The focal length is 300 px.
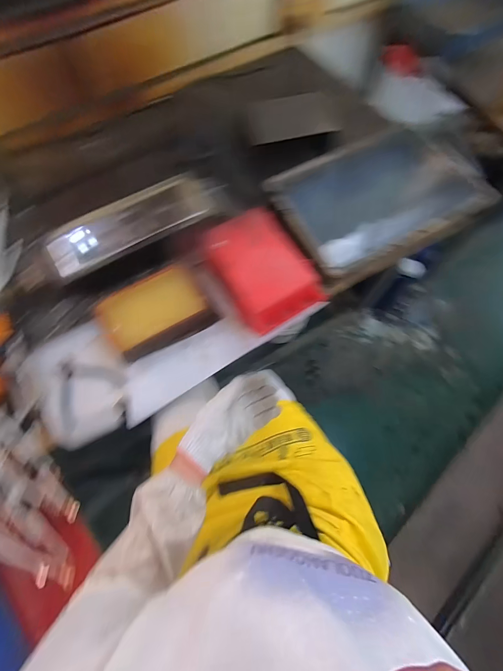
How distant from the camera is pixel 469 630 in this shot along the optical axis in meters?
0.62

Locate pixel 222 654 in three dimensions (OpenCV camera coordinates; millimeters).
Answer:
(-18, 202, 191)

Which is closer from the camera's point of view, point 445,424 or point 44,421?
point 44,421

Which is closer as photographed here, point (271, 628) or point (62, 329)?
point (271, 628)

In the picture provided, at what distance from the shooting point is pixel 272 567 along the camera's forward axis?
0.26m

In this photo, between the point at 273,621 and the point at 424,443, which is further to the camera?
the point at 424,443

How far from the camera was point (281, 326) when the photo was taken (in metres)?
0.60

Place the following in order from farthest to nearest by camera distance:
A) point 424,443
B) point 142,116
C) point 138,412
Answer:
1. point 424,443
2. point 142,116
3. point 138,412

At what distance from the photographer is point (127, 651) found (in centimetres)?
19.2

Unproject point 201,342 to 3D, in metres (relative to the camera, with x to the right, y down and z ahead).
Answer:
(-0.104, 0.014, 0.628)

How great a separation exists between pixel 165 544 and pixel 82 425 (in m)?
0.31

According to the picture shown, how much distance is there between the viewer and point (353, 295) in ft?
4.23

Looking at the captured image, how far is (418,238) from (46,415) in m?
0.88

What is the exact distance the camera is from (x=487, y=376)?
1395 mm

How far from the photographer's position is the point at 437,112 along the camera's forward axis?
1118mm

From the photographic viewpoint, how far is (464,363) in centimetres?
149.3

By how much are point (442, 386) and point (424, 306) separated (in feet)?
1.32

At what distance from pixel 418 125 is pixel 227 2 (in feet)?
2.60

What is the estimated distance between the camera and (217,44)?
3.024 feet

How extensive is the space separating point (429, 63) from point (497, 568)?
1.51 meters

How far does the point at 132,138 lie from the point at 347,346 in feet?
3.84

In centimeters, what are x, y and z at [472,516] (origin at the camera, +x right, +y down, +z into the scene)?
(76.2, 62.2, 103.7)

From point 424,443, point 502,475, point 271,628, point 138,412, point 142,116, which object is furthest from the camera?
point 424,443
